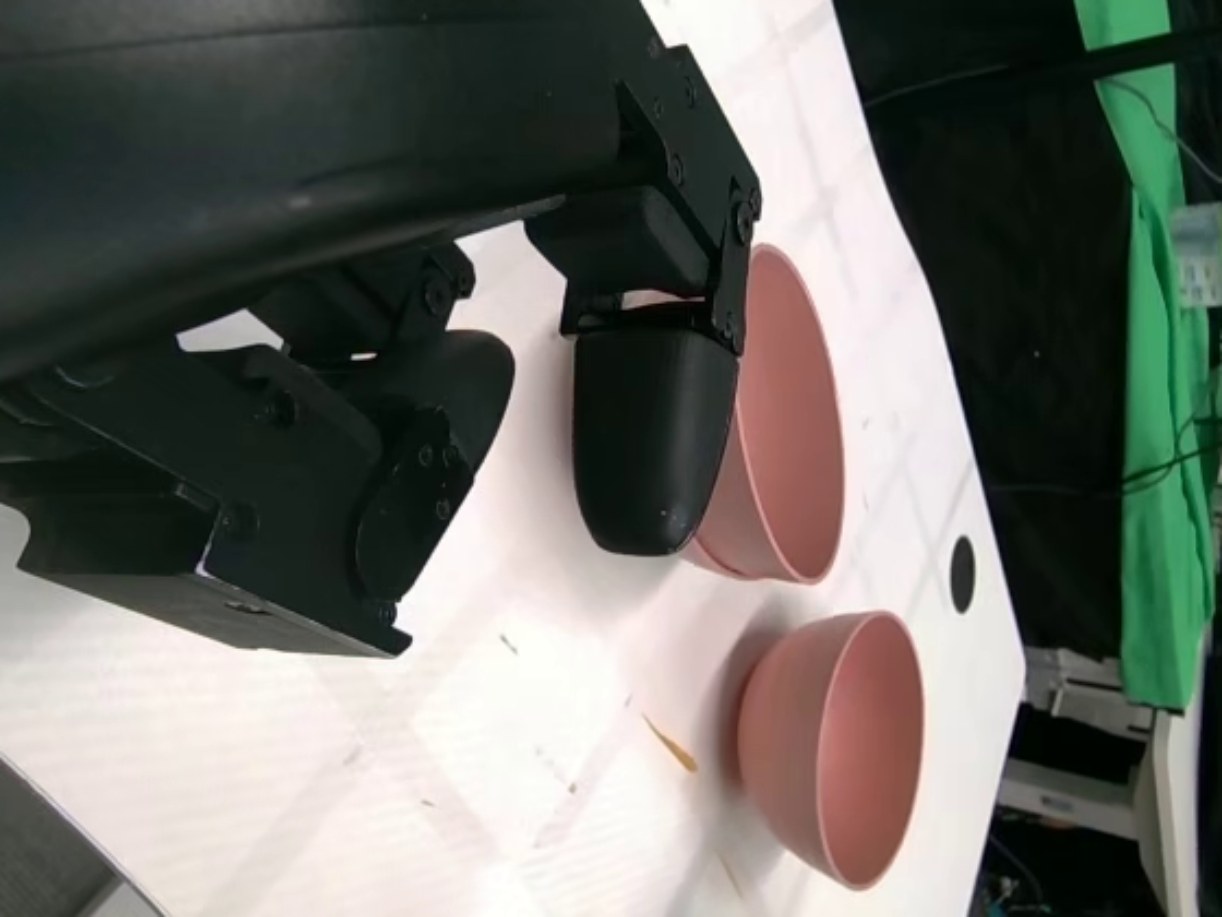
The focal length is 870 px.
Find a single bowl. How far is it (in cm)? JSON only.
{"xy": [843, 745], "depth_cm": 43.7}
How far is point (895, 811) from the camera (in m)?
0.41
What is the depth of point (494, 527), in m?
0.29
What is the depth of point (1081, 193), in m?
0.82
